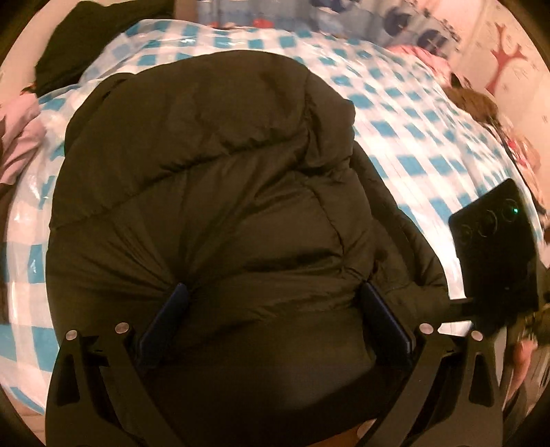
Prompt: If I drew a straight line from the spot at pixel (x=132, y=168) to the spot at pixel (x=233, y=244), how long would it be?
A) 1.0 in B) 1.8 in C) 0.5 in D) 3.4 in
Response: D

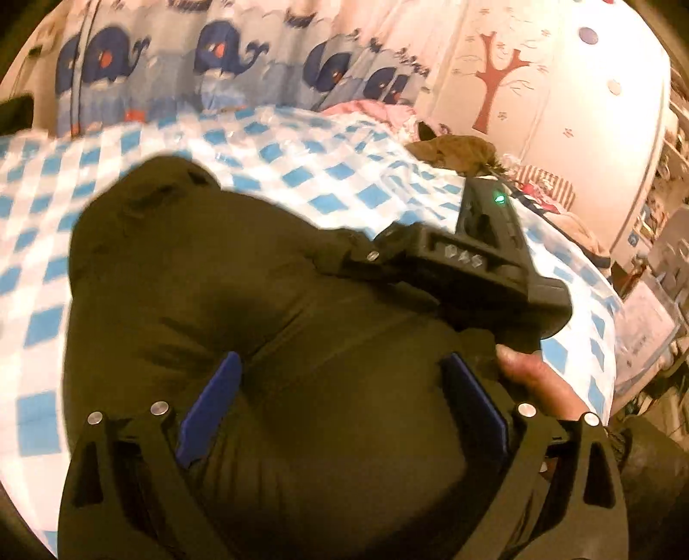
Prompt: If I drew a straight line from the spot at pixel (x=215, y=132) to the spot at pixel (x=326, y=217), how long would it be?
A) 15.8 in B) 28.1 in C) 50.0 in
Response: A

